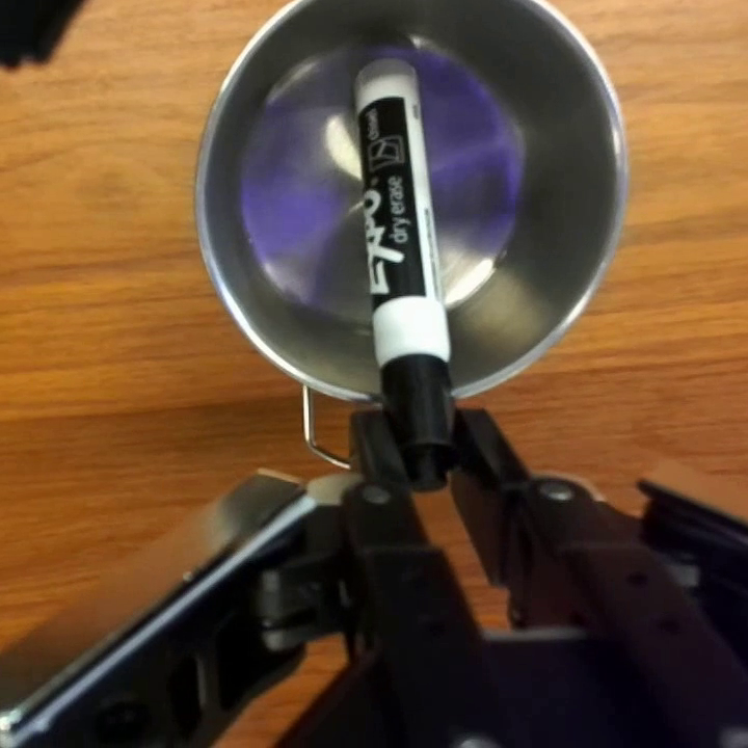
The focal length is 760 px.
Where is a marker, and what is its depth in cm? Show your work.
Location: (411, 341)
Opposite edges: (369, 278), (438, 270)
Size in the image = √((438 − 369)² + (278 − 270)²) = 69 px
Actual size ≈ 1.6 cm
Depth = focal length × actual size ÷ size in the image = 760 × 1.6 ÷ 69 = 17.6 cm
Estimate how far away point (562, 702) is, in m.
0.083
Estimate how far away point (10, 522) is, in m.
0.275
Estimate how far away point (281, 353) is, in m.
0.185
